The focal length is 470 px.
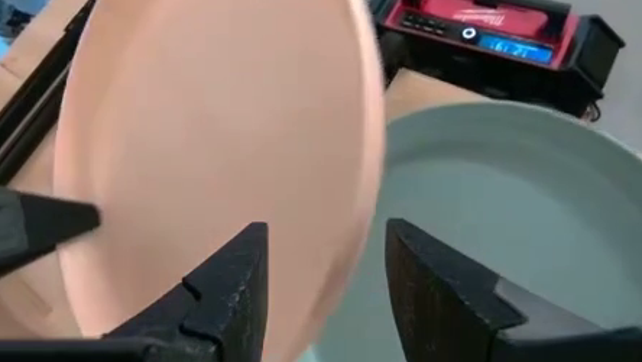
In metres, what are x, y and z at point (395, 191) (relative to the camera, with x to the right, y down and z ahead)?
(0.042, 0.006, 0.272)

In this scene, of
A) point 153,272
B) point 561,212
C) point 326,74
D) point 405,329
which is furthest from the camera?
point 561,212

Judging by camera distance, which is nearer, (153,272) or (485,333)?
(485,333)

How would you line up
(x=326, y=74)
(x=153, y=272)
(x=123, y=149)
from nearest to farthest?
1. (x=326, y=74)
2. (x=153, y=272)
3. (x=123, y=149)

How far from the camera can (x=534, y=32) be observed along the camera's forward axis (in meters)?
0.976

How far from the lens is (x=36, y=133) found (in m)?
0.549

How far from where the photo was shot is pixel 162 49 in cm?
20.4

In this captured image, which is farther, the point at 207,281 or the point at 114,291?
the point at 114,291

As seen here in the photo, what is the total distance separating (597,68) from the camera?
3.073 feet

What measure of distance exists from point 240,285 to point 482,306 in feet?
0.115

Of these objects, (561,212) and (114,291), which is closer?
(114,291)

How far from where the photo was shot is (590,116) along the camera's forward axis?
1.091 m

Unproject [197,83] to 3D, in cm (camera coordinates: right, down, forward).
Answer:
(-5.1, -4.0, 18.9)

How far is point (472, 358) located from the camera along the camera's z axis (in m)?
0.069

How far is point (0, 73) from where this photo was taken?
61.7cm

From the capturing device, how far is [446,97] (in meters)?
0.288

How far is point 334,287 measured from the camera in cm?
12.1

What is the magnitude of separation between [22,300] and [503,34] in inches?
38.12

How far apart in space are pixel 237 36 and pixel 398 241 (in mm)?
110

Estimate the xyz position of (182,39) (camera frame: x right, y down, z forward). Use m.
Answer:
(-0.059, -0.061, 0.195)

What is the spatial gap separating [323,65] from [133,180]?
0.123 m

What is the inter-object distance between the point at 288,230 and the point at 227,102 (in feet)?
0.191

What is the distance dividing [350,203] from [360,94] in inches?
1.13
